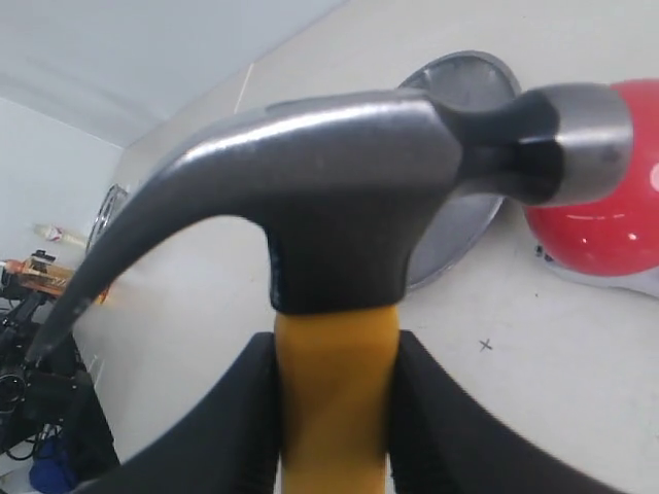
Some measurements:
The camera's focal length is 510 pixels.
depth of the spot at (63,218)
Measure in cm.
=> 162.4 centimetres.
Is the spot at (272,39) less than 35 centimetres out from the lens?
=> No.
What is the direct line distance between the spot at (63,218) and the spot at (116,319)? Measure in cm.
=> 66.6 centimetres.
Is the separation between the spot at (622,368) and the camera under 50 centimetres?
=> Yes.
